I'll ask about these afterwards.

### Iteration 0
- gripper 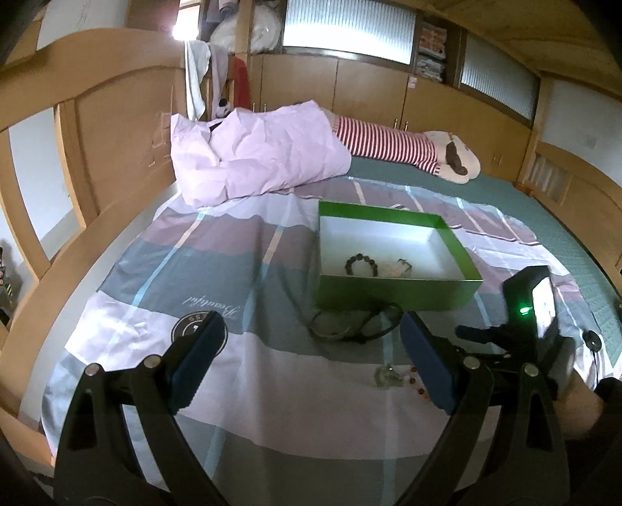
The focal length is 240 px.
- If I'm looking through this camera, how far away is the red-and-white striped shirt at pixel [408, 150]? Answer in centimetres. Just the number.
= 97.4
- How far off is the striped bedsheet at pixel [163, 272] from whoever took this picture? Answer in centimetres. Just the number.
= 36.2
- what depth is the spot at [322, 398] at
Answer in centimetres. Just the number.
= 23.8
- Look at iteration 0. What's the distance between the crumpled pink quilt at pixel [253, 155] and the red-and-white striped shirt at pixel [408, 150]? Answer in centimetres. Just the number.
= 74.6
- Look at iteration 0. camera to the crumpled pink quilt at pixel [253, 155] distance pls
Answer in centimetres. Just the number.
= 58.5

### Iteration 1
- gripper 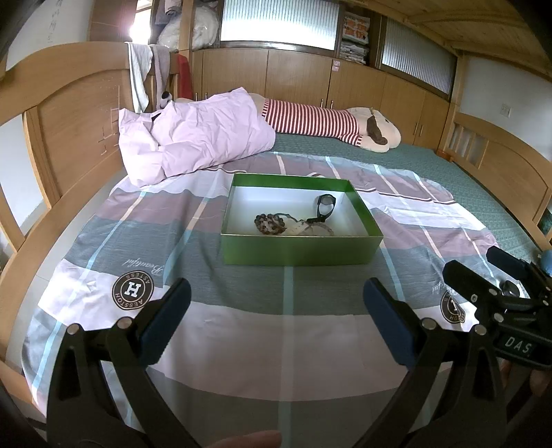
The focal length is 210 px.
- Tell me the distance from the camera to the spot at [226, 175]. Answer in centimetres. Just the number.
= 60.0
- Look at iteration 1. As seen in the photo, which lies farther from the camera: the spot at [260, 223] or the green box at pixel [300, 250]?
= spot at [260, 223]
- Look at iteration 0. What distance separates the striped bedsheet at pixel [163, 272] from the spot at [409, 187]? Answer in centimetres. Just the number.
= 75.4
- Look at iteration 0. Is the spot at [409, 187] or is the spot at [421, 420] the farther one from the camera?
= spot at [409, 187]
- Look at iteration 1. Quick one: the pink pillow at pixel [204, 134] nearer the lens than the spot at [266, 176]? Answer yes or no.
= no
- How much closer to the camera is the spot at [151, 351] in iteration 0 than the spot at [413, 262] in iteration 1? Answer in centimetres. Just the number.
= 13.8
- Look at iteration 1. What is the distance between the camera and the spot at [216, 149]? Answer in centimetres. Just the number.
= 60.7
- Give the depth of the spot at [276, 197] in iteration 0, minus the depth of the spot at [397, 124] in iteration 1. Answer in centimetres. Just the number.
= -61.4
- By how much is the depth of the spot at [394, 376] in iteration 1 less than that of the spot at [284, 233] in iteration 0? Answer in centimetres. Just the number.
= 28.2
